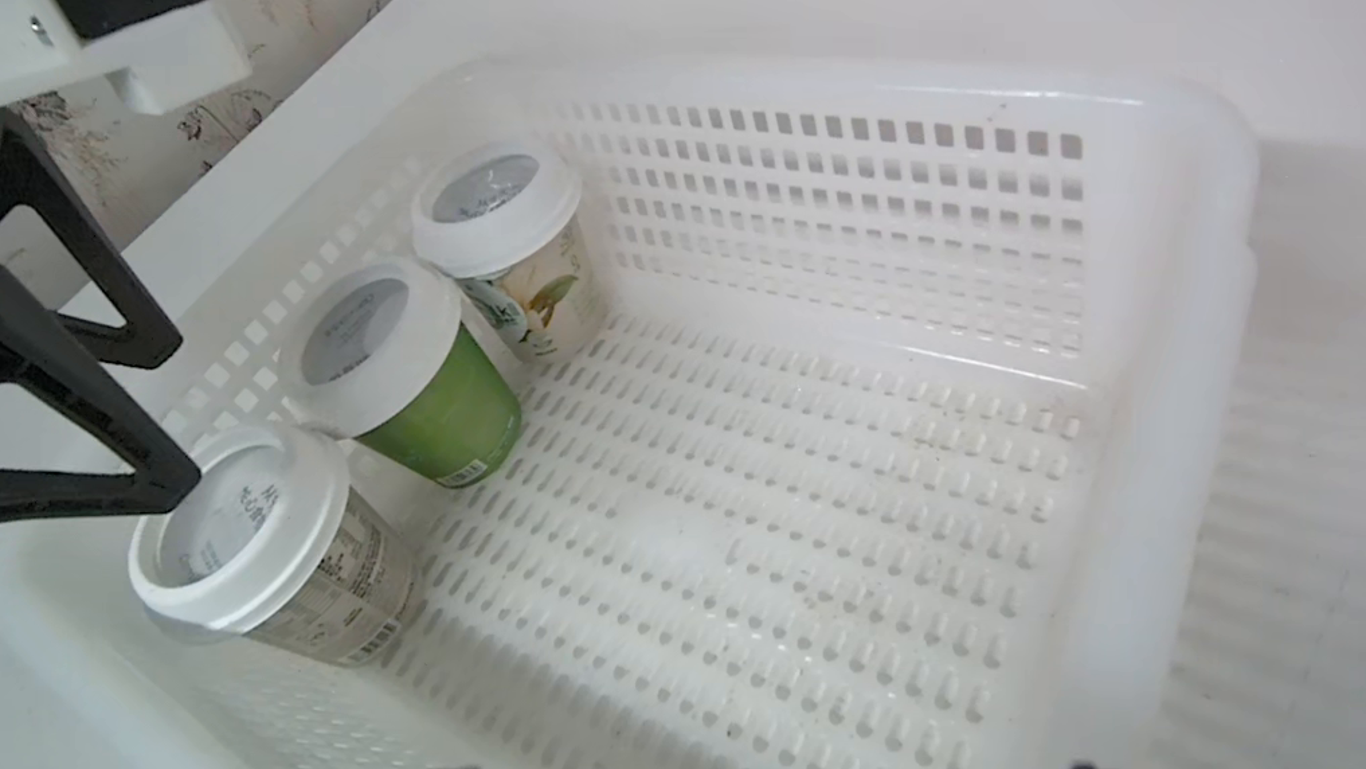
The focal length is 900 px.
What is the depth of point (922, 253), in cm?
33.7
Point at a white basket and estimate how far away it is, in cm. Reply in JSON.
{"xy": [805, 589], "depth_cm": 31.2}
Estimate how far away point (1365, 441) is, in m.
0.286
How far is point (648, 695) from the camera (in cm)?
30.4
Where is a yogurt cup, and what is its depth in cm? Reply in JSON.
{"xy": [492, 214], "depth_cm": 36.7}
